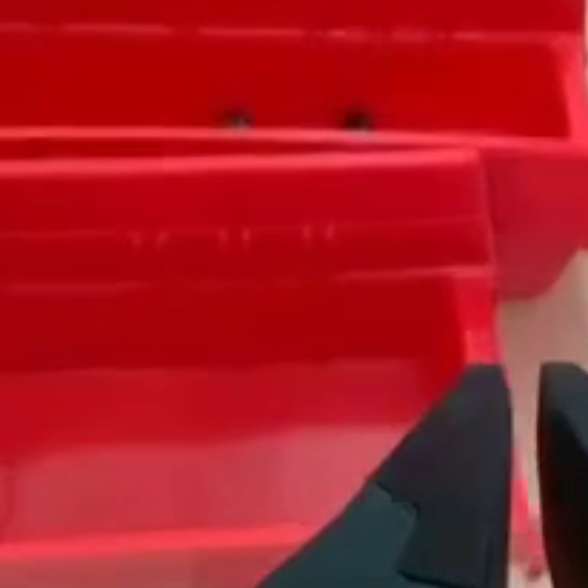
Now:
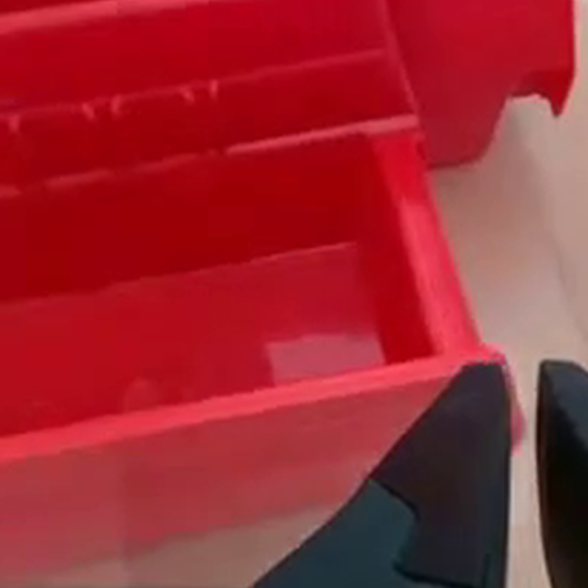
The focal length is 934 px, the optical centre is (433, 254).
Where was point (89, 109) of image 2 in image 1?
[224, 234]
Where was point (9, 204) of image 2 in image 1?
[140, 295]
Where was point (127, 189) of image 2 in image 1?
[239, 296]
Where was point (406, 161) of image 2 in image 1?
[479, 299]
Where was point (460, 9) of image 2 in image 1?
[549, 191]
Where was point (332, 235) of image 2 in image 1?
[402, 351]
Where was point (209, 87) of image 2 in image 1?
[326, 229]
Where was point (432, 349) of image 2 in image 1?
hidden
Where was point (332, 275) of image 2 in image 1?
[397, 386]
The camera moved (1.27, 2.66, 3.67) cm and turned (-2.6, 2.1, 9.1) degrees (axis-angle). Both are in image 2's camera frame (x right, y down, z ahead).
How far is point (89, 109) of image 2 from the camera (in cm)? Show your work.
Match in image 1: (224, 234)
Lens distortion: small
With the camera's turn undone = (224, 234) rotated by (2.6, -2.1, -9.1) degrees = (184, 228)
Disparity in y = 228 - 109 = 119 px
Pixels from centre = 228 - 254 = -26 px
Depth = (focal length * move down - pixels from centre * move ahead) / disparity = (934 * 2.66 - (-26) * 3.67) / 119 = (2484.44 - (-95.42)) / 119 = 2579.86 / 119 = 21.7 cm
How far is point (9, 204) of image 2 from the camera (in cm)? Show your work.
Match in image 1: (140, 295)
Lens distortion: small
With the camera's turn undone = (140, 295) rotated by (2.6, -2.1, -9.1) degrees = (110, 302)
Disparity in x = 110 - 9 = 101 px
Pixels from centre = 110 - 433 = -323 px
Depth = (focal length * move right - pixels from centre * move ahead) / disparity = (934 * 1.27 - (-323) * 3.67) / 101 = (1186.18 - (-1185.41)) / 101 = 2371.59 / 101 = 23.5 cm
